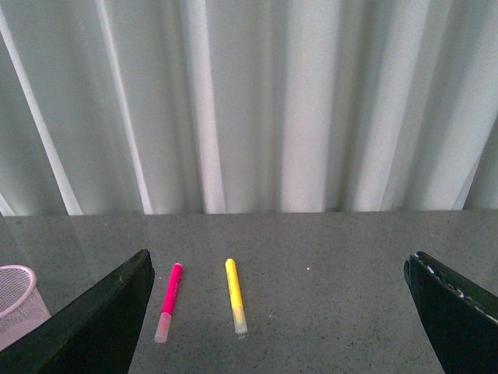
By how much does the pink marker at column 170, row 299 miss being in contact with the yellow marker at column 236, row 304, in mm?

71 millimetres.

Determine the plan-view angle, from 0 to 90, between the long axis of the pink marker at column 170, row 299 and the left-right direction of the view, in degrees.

89°.

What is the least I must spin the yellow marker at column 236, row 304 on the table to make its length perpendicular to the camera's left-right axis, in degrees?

9°.

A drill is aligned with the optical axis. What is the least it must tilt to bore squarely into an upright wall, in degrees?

28°.

